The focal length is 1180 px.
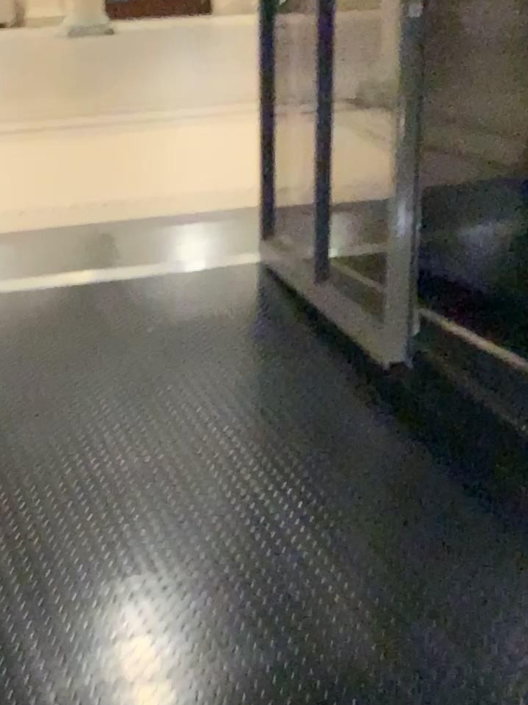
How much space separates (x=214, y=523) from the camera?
8.55 ft

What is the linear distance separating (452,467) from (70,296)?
1.93 m

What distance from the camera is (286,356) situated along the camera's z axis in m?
3.58

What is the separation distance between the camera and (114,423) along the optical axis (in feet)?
10.1

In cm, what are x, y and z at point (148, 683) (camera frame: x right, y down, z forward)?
(-21, 60, 208)

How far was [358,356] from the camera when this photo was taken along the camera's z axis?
3557mm

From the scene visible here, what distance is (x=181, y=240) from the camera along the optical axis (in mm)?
4616

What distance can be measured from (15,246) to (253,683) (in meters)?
2.84

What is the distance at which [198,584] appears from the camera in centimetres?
238

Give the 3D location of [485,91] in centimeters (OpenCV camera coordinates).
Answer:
(54, -63, 299)

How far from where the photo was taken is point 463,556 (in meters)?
2.51

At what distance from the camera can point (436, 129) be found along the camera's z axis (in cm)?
309

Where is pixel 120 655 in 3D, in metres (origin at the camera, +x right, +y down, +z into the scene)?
(-0.27, 0.57, 2.15)

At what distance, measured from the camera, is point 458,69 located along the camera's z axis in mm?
3025
